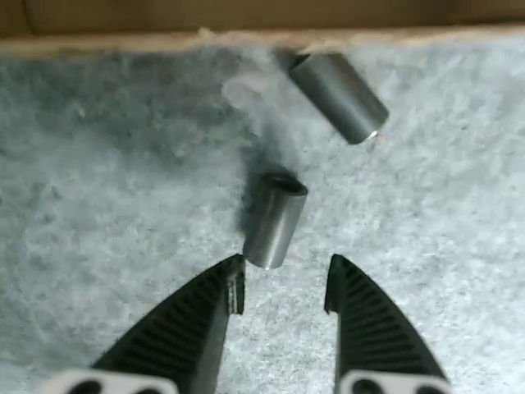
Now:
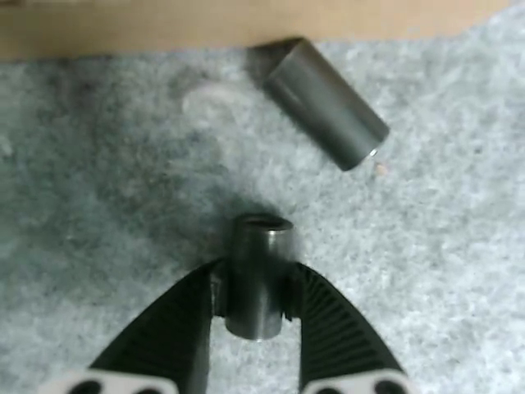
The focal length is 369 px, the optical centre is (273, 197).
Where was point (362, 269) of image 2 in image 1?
[359, 215]
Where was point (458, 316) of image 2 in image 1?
[430, 253]
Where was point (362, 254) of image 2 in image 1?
[360, 204]
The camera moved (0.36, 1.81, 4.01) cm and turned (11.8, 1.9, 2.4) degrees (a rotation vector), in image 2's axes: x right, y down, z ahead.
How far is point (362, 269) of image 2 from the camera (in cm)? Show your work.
Match in image 1: (359, 215)
Lens distortion: small
With the camera's turn undone = (359, 215) rotated by (-11.8, -1.9, -2.4) degrees = (351, 289)
Parallax in y = 289 - 269 = 20 px
Pixels from centre = 289 - 197 = 92 px
Depth = (focal length × move down - pixels from centre × move ahead) / parallax = (369 × 1.81 - 92 × 4.01) / 20 = (667.89 - 368.92) / 20 = 298.97 / 20 = 14.9 cm
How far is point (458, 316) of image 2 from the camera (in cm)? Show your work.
Match in image 1: (430, 253)
Lens distortion: small
With the camera's turn undone = (430, 253) rotated by (-11.8, -1.9, -2.4) degrees = (427, 326)
Parallax in x = 427 - 458 = -31 px
Pixels from centre = 427 - 273 = 154 px
Depth = (focal length × move right - pixels from centre × move ahead) / parallax = (369 × 0.36 - 154 × 4.01) / (-31) = (132.84 - 617.54) / (-31) = -484.7 / (-31) = 15.6 cm
